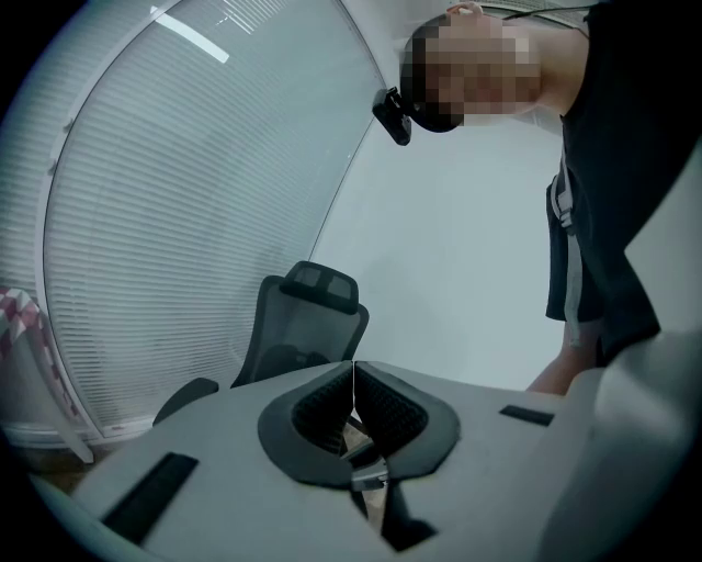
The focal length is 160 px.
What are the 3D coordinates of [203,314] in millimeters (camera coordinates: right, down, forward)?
(-606, 144, 534)

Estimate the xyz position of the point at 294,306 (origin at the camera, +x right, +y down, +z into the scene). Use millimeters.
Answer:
(-259, 124, 715)

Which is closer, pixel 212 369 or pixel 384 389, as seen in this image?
pixel 384 389

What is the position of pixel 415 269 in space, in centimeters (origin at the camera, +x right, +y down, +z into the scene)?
(33.3, -5.2, 83.9)

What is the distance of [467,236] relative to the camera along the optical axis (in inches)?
30.83

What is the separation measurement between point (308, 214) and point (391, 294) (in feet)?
1.983

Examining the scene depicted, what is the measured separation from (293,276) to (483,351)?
1.014 meters

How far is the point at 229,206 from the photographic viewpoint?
488 mm

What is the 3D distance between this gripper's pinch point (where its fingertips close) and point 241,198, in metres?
0.677

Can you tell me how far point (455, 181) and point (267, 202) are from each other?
1036 mm

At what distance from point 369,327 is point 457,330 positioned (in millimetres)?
470

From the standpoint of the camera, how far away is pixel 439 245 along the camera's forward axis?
0.820m

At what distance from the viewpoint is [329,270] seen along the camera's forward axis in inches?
30.40

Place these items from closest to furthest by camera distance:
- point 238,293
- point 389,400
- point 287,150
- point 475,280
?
point 389,400
point 287,150
point 238,293
point 475,280

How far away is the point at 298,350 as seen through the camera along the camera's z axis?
66.9 centimetres

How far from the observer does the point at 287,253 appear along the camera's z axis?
0.807 meters

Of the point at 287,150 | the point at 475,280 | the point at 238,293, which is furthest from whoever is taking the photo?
the point at 475,280

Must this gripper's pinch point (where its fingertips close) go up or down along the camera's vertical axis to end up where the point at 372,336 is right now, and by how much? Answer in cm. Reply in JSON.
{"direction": "down", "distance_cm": 25.6}

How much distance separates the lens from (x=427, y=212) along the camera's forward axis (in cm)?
84.7

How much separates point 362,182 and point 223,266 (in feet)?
2.966

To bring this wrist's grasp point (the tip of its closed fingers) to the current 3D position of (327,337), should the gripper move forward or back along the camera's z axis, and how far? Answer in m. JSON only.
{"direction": "forward", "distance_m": 0.618}

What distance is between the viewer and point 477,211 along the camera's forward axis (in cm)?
77.5

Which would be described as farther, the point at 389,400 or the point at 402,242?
the point at 402,242

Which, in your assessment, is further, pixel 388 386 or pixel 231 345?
pixel 231 345

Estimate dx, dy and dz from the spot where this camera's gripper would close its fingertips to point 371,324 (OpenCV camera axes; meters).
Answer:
(0.096, 0.189, 0.758)

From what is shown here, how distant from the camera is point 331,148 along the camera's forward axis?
2.381 ft

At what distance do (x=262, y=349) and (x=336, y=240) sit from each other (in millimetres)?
691
